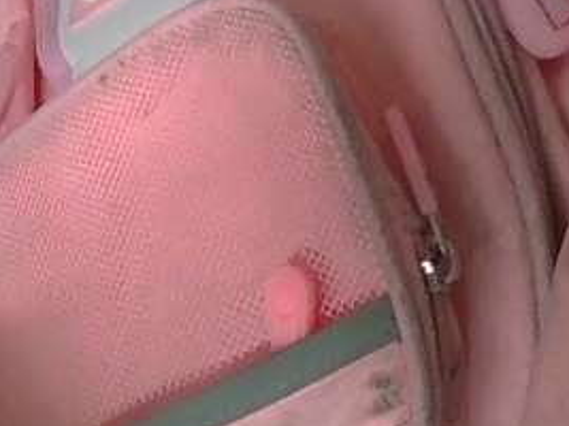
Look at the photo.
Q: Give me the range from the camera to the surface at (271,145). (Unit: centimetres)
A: 20 cm.
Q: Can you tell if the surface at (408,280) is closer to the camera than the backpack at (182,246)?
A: Yep.
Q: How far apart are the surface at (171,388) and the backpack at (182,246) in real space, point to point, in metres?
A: 0.04 m.
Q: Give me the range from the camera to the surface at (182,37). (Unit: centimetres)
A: 22 cm.
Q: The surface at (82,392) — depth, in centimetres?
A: 23 cm.
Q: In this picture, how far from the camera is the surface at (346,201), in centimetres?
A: 19 cm.
